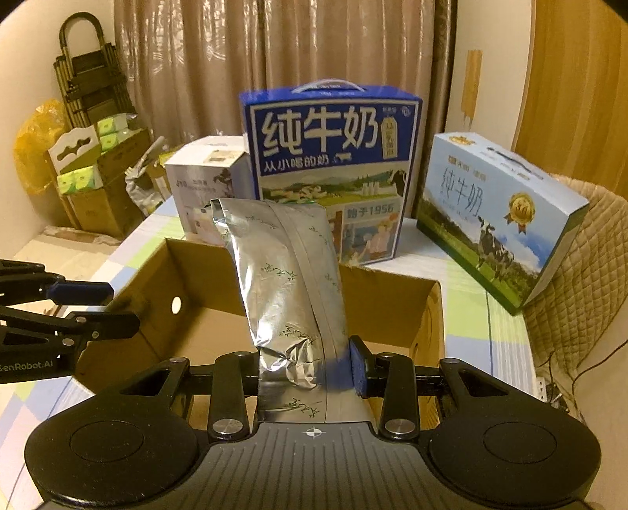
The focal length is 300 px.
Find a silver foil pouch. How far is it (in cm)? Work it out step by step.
Position in the image: (282, 250)
Opposite edges: (248, 320), (343, 299)
Size in the image = sqrt((343 - 248)^2 + (320 - 299)^2) = 97 px
Actual size: about 4.3 cm
Depth = focal length * actual size / size in the image = 300 * 4.3 / 97 = 13.3 cm
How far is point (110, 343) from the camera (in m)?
0.26
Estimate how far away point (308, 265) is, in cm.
13.1
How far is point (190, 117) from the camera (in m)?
1.39
